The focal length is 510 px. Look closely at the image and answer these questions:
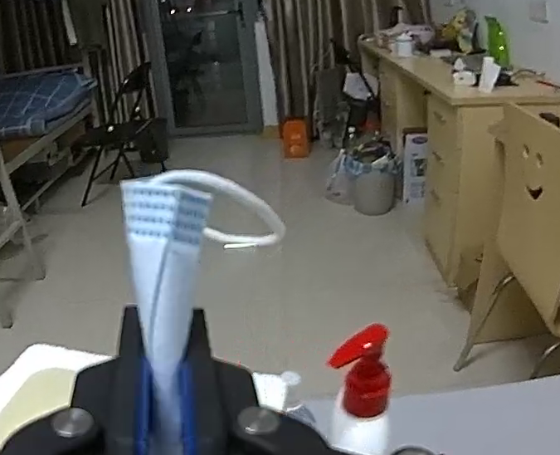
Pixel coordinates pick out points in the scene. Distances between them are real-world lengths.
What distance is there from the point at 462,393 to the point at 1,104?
10.755 feet

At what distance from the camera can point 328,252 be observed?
89.28 inches

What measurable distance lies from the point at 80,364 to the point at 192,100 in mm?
3791

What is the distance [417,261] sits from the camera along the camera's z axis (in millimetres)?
2141

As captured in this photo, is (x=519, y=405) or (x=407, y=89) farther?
(x=407, y=89)

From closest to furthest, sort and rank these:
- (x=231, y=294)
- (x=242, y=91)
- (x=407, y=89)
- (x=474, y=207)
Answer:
1. (x=474, y=207)
2. (x=231, y=294)
3. (x=407, y=89)
4. (x=242, y=91)

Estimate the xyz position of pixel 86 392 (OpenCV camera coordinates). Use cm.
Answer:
(-3.6, 3.3, 9.1)

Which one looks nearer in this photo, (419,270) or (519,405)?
(519,405)

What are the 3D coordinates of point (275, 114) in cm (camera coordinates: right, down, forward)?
(-1.9, -85.4, 384.7)

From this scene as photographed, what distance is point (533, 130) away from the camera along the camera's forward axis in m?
1.02

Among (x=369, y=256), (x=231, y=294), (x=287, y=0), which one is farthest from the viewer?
(x=287, y=0)

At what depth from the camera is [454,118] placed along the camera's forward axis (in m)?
1.68

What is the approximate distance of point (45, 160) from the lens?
2978 mm

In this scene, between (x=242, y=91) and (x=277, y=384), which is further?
(x=242, y=91)

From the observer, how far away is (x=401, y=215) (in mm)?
2536

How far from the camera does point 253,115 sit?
3.89 metres

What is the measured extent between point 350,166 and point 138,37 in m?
1.99

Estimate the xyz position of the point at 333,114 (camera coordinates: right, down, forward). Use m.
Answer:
(0.368, -0.739, 3.325)

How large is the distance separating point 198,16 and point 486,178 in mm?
2712

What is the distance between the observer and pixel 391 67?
2.56m

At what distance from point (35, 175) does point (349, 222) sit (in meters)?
1.95

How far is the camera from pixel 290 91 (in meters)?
3.61

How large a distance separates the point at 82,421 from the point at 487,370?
1666 millimetres
